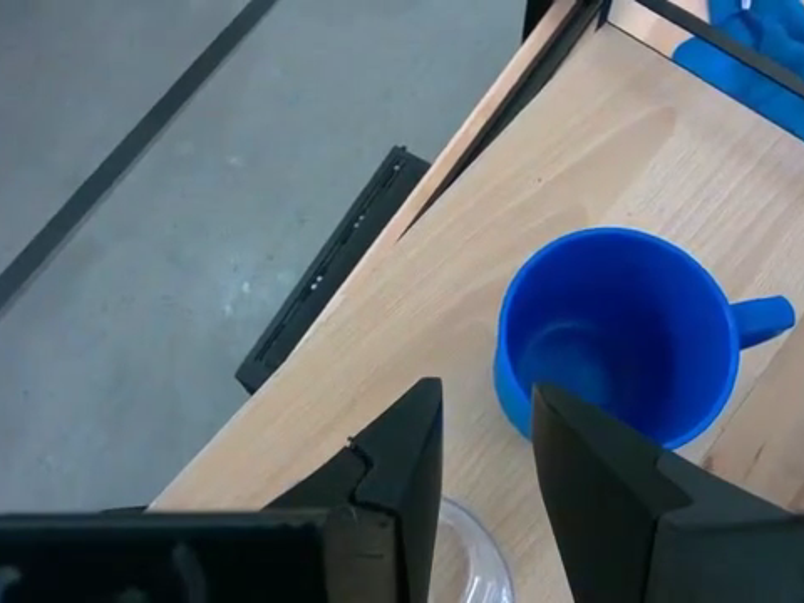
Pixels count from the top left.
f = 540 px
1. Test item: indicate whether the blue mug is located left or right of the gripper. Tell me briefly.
Easy: right.
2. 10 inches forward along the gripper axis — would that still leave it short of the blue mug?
no
